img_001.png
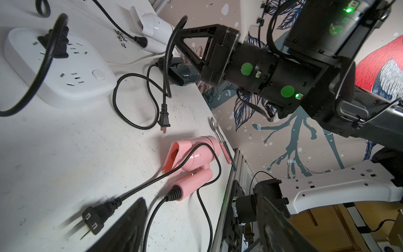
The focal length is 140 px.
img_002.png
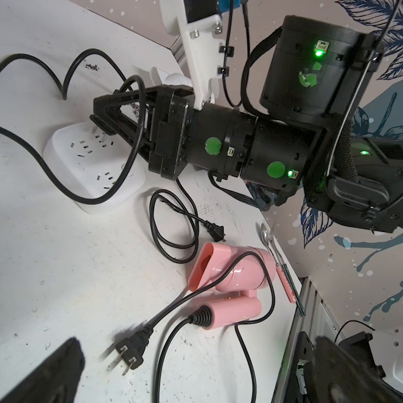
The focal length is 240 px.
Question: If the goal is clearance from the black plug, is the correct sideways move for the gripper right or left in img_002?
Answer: right

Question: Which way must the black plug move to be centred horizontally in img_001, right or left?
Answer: right

